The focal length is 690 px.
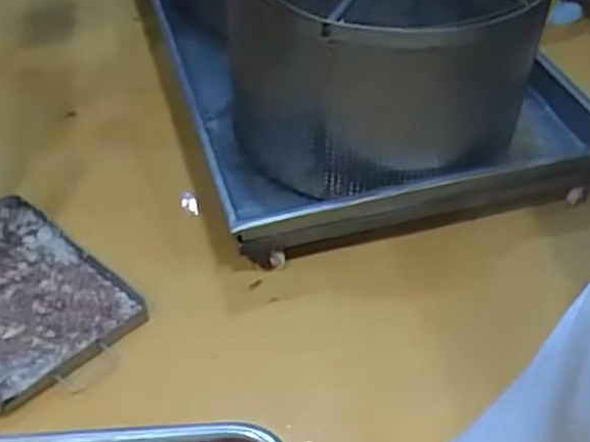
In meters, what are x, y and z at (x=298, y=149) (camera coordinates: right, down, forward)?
(0.011, -0.175, 1.730)

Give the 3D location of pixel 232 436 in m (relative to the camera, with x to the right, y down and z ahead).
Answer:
(-0.060, 0.208, 0.663)

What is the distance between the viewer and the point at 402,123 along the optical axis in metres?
1.701

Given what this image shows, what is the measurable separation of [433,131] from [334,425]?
2.526ft

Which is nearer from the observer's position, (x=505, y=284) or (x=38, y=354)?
(x=38, y=354)

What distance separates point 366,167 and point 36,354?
0.907 meters

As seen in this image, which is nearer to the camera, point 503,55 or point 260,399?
point 260,399

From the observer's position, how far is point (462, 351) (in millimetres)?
1609

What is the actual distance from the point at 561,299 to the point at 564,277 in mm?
81

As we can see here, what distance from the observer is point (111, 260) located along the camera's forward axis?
2.645 meters

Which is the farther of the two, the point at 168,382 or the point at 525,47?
the point at 525,47

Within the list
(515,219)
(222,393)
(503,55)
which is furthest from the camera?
(515,219)

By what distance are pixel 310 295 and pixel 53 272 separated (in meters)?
0.641

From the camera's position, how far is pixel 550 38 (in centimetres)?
260.7

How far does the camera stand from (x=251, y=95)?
1566mm

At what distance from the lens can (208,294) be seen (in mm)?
1682

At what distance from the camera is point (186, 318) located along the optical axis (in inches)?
63.72

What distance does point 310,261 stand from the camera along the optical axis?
5.773ft

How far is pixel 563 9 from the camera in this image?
2607mm

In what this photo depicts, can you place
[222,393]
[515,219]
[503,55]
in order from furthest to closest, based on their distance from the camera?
[515,219]
[503,55]
[222,393]

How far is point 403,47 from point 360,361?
70.8 cm

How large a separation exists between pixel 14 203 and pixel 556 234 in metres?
1.460

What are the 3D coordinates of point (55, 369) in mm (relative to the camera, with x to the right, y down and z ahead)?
(-514, 323, 1510)
